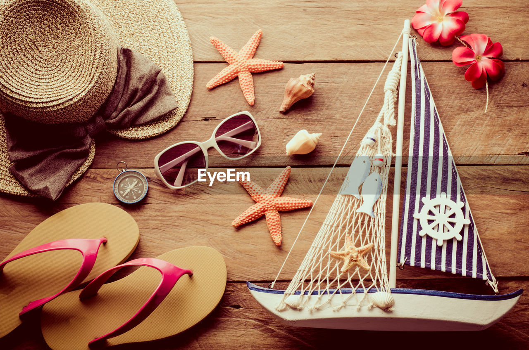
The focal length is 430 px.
the fishing net on boat depth value (cm): 48.1
straight-line distance the white framed sunglasses at 196,152 to the ship wheel ornament at 441,218 (cm): 31.7
the white framed sunglasses depth value (cm): 56.0
camera range to the orange starfish at 270,204 (cm): 54.1
viewer distance to the boat hull (cm): 45.2
depth to the ship wheel ornament at 441,218 (cm): 51.3
